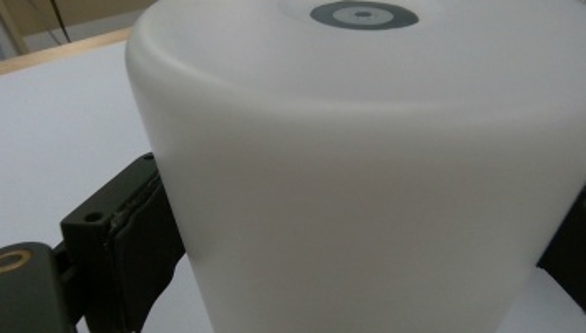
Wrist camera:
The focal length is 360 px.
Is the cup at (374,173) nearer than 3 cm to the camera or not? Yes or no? no
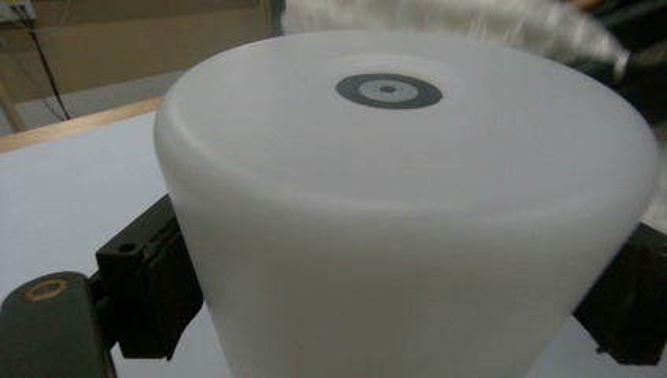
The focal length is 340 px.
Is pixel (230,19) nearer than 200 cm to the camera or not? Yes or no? yes
